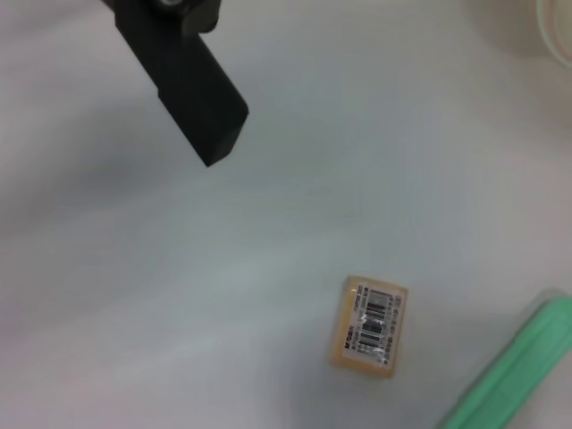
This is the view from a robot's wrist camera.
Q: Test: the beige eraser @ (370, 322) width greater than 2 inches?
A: nope
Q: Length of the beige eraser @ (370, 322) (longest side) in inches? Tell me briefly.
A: 1.2 inches.
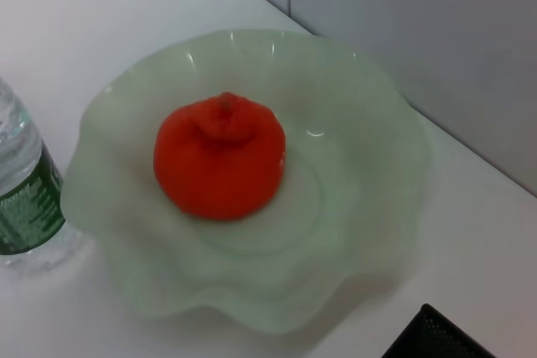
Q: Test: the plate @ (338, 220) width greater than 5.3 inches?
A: yep
